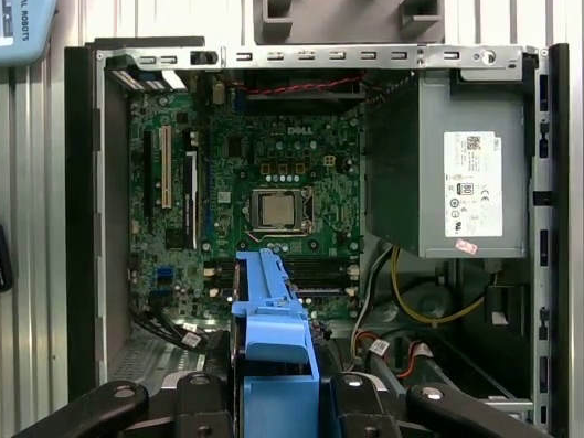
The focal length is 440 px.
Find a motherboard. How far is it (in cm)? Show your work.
Pixel: (232, 175)
Opposite edges: (131, 196), (360, 196)
Apparent size = 360 − 131 = 229 px
Actual size ≈ 24.2 cm
Depth = focal length × actual size / apparent size = 440 × 24.2 / 229 = 46.5 cm
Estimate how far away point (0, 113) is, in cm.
48.2
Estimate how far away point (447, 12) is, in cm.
47.7
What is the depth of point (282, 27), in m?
0.45
